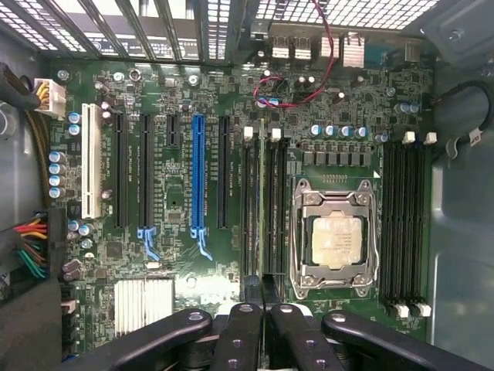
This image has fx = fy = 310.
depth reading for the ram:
9.6 inches.
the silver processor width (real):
1.7 inches.
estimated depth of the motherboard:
9.7 inches.
